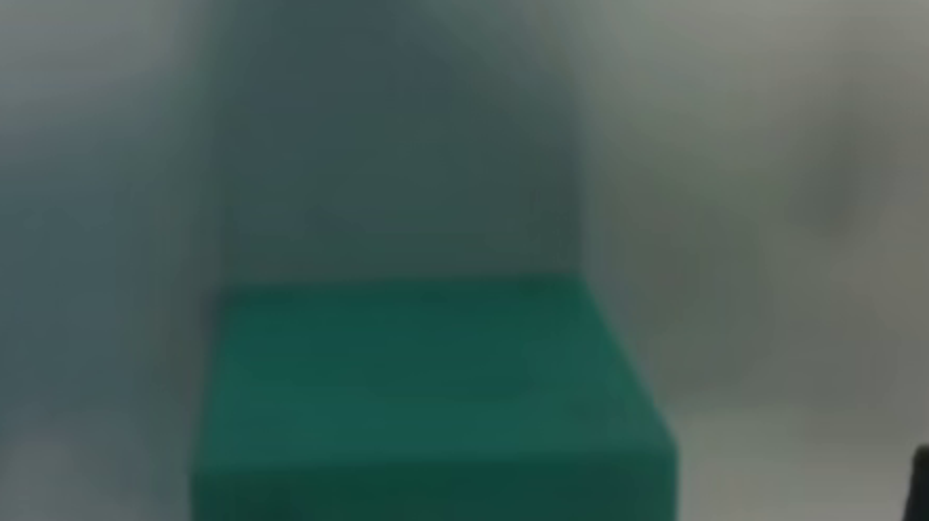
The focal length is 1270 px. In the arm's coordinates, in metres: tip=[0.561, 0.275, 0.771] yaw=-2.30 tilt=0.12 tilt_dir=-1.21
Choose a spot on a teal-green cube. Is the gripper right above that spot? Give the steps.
Teal-green cube: pixel (434, 467)
Spot straight below the gripper: (431, 490)
Offset right in the picture ≈ -0.001 m
Offset up in the picture ≈ 0.014 m
Picture right, in the arm's axes = (cos(yaw), sin(yaw)) = (cos(-2.30), sin(-2.30)) = (-0.666, -0.746)
Picture up, in the arm's axes = (-sin(yaw), cos(yaw)) = (0.746, -0.666)
Move = offset right * picture right + offset up * picture up = -0.001 * (-0.666, -0.746) + 0.014 * (0.746, -0.666) = (0.011, -0.009) m
Goal = tip + move = (0.561, 0.275) + (0.011, -0.009) = (0.572, 0.266) m
Length of the move = sqrt(0.011^2 + (-0.009)^2) = 0.014 m
Lined up (within 0.02 m)? 0.014 < 0.02, so yes
